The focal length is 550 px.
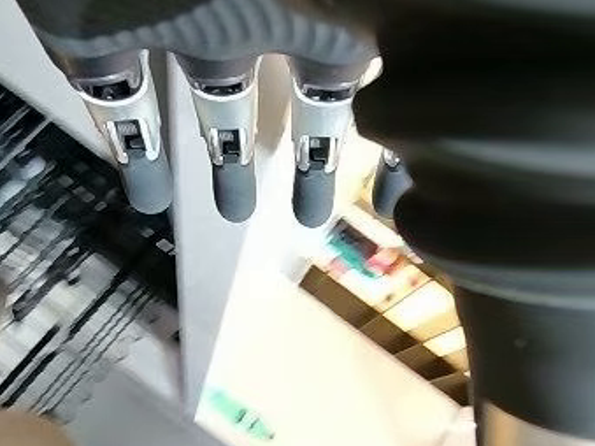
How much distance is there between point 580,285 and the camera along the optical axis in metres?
0.064

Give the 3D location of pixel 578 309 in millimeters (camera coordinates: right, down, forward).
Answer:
(34, 11, 69)

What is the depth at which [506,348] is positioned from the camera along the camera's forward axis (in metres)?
0.080

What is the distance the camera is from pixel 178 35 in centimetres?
9.3

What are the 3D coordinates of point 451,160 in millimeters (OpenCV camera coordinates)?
(17, -6, 65)

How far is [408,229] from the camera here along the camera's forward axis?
0.079 metres

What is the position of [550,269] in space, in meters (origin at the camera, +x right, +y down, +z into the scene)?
(0.029, 0.006, 0.064)

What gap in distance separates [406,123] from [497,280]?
0.022 m

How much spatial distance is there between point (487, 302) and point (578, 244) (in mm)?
17

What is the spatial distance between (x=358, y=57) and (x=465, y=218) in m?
0.048

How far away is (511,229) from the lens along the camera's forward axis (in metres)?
0.067

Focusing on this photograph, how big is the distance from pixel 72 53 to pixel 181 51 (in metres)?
0.020

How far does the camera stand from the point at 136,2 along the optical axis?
0.087m

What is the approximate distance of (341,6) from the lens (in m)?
0.070

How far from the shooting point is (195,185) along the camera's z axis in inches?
10.42

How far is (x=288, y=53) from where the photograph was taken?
99 millimetres
